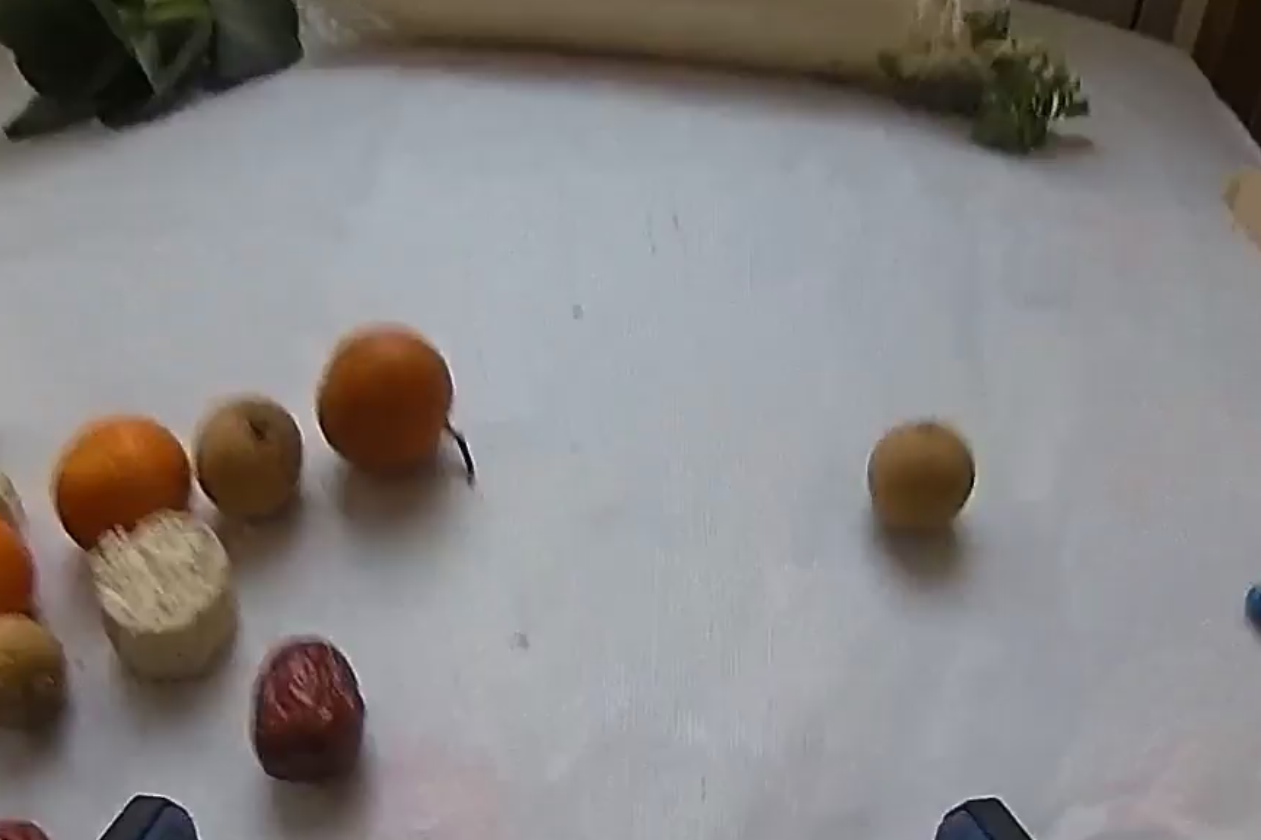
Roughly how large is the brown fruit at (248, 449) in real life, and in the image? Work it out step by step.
True span ≈ 2.7 cm
Edge pixels: (248, 397), (248, 519)
Apparent span = 519 - 397 = 122 px
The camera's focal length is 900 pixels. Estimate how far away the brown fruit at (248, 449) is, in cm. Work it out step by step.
Depth = focal length · true span / apparent span = 900 · 2.7 / 122 = 19.9 cm
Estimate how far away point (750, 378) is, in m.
0.22
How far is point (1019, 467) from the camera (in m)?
0.20
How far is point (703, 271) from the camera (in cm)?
25.0
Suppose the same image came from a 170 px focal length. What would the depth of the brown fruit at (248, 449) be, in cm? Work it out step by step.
Depth = focal length · true span / apparent span = 170 · 2.7 / 122 = 3.8 cm
